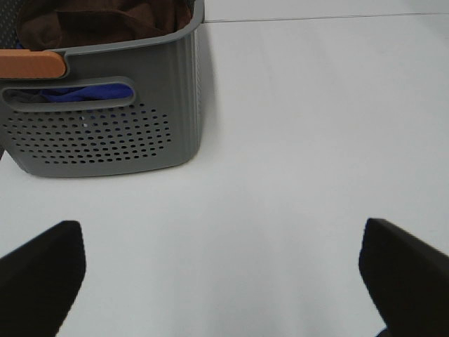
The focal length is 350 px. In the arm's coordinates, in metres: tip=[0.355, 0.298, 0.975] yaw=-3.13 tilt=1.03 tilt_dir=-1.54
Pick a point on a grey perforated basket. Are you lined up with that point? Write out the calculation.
Grey perforated basket: pixel (105, 133)
Spot straight below the gripper: below the image
Offset right in the image ≈ -0.126 m
Offset up in the image ≈ 0.199 m
Image right, in the arm's axes = (cos(yaw), sin(yaw)) = (cos(-3.13), sin(-3.13)) = (-1.000, -0.012)
Image up, in the arm's axes = (-sin(yaw), cos(yaw)) = (0.012, -1.000)
Move = offset right * image right + offset up * image up = -0.126 * (-1.000, -0.012) + 0.199 * (0.012, -1.000) = (0.128, -0.197) m
Goal = tip + move = (0.355, 0.298) + (0.128, -0.197) = (0.483, 0.101) m
Distance to move = sqrt(0.128^2 + (-0.197)^2) = 0.235 m
Lined up (within 0.02 m)? 0.235 >= 0.02, so no
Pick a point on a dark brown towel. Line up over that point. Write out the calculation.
Dark brown towel: pixel (105, 17)
Spot straight below the gripper: below the image
Offset right in the image ≈ -0.146 m
Offset up in the image ≈ 0.353 m
Image right, in the arm's axes = (cos(yaw), sin(yaw)) = (cos(-3.13), sin(-3.13)) = (-1.000, -0.012)
Image up, in the arm's axes = (-sin(yaw), cos(yaw)) = (0.012, -1.000)
Move = offset right * image right + offset up * image up = -0.146 * (-1.000, -0.012) + 0.353 * (0.012, -1.000) = (0.150, -0.351) m
Goal = tip + move = (0.355, 0.298) + (0.150, -0.351) = (0.505, -0.053) m
Distance to move = sqrt(0.150^2 + (-0.351)^2) = 0.382 m
Lined up before moving (within 0.02 m)? 0.382 >= 0.02, so no
